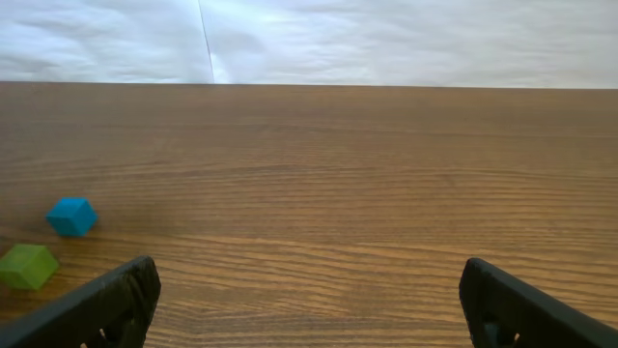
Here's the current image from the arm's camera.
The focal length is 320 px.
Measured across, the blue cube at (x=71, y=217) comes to 1.6 in.
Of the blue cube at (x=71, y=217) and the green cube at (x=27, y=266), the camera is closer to the green cube.
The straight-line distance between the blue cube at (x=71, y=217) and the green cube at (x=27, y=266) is 2.3 in.
